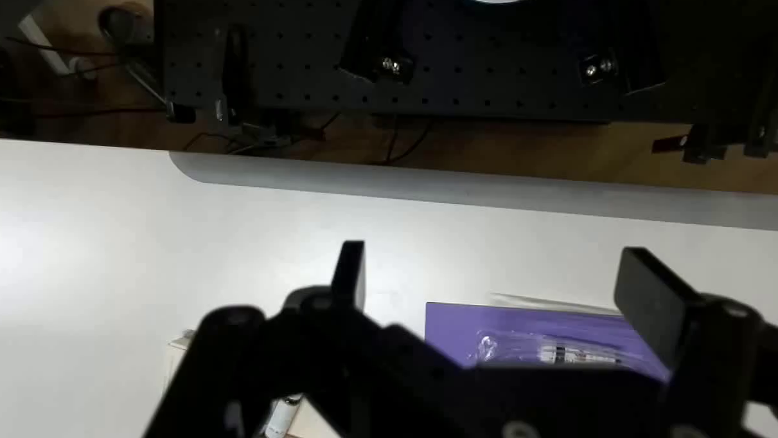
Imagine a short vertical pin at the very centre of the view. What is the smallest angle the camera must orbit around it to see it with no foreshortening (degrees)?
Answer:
77 degrees
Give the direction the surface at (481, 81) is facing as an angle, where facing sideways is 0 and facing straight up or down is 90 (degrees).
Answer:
90 degrees
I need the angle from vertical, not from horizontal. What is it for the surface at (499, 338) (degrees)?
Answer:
84 degrees
